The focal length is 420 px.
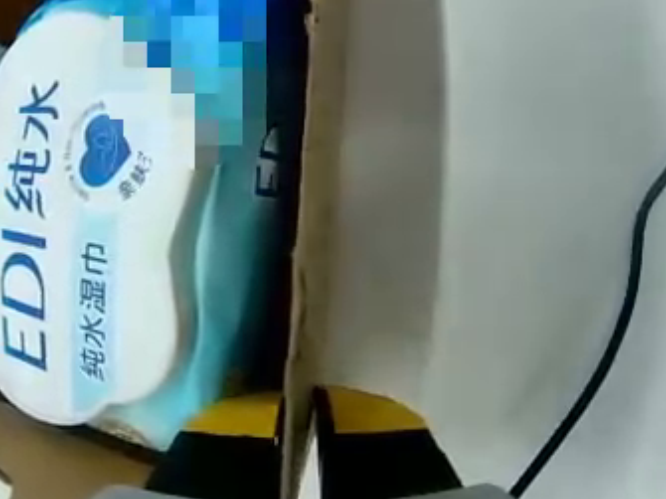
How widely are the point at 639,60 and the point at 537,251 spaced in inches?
3.54

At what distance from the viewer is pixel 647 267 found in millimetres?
125

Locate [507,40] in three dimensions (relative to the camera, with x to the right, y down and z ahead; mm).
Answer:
(64, -72, 127)

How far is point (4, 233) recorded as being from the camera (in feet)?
0.270

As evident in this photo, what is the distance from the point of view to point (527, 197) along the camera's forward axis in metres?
0.129

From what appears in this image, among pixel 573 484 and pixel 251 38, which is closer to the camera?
pixel 251 38

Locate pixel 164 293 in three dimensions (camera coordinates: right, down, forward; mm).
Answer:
(-34, 9, 81)

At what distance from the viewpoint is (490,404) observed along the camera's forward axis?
0.440 feet

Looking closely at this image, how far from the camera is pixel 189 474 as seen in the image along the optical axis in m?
0.067

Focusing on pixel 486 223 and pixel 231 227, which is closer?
pixel 231 227

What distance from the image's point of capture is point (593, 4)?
4.77 inches

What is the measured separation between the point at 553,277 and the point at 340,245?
0.243 ft

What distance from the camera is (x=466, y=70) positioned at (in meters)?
0.129

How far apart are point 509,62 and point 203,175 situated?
0.365ft

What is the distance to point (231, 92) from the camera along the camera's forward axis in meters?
0.084

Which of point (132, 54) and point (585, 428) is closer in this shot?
point (132, 54)

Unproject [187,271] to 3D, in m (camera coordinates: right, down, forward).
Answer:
(-0.030, 0.005, 0.084)

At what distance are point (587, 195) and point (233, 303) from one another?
12.0 centimetres

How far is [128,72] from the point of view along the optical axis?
78 millimetres

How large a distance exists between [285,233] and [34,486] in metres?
0.093

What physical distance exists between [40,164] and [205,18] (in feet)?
0.172
